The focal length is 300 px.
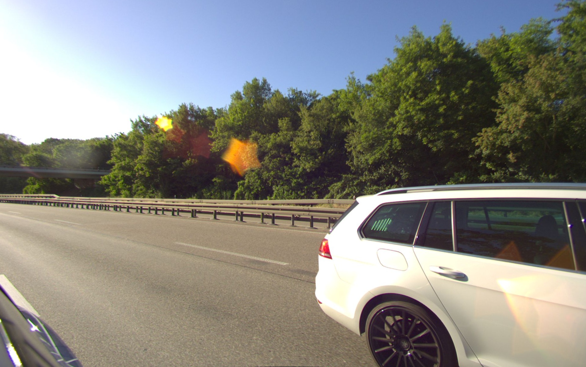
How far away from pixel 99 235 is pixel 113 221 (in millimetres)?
4901

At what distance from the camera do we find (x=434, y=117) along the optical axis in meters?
22.0

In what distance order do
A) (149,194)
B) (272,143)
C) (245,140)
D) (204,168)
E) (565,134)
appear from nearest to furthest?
(565,134) → (272,143) → (245,140) → (204,168) → (149,194)

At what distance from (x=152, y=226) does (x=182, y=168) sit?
36453mm

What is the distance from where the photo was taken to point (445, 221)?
7.19 ft

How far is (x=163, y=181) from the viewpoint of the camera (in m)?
51.2

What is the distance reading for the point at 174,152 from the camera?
46.9m

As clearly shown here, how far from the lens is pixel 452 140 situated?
73.2ft

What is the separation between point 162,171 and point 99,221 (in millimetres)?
33860

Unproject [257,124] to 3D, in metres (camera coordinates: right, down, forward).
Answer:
(-4.52, -8.19, 43.94)

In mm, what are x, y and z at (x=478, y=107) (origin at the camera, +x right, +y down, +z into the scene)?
(13533, -5195, 21740)

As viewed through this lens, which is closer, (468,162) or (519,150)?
(519,150)

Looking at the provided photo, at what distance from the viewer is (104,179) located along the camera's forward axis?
210 feet

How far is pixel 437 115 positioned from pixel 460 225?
22477mm

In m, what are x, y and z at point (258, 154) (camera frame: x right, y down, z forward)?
(-3.62, -3.32, 36.83)

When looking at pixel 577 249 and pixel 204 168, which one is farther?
pixel 204 168

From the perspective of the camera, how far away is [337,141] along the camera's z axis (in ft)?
113

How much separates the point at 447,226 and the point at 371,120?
2662cm

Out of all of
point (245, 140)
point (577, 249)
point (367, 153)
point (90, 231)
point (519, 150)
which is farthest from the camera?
point (245, 140)

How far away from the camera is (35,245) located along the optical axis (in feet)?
27.8

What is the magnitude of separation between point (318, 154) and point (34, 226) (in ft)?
80.1

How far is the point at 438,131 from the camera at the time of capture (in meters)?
24.2
